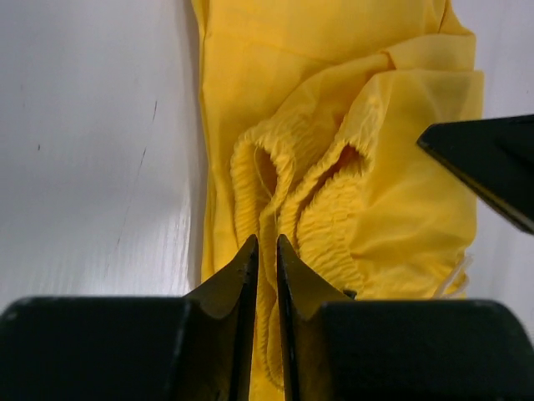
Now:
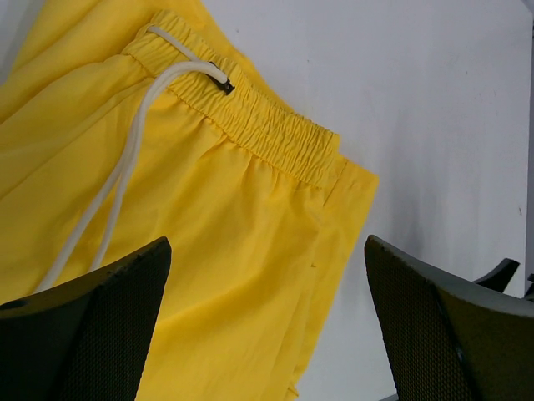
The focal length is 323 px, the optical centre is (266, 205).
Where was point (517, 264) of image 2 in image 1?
out of view
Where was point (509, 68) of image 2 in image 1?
out of view
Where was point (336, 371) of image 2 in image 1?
out of view
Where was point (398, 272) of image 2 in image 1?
on the gripper
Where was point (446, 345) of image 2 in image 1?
on the gripper
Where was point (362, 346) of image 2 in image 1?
out of view
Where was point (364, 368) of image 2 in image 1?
out of view
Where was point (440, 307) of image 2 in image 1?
on the gripper
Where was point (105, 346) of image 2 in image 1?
on the gripper
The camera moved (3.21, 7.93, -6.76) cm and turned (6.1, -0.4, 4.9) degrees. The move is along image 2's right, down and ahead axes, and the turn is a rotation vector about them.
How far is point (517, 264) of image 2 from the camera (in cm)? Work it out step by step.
Same point in image 1: out of view, so can't triangulate
Depth ≈ 36.7 cm
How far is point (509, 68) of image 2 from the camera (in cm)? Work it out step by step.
Same point in image 1: out of view, so can't triangulate
Depth ≈ 61.5 cm
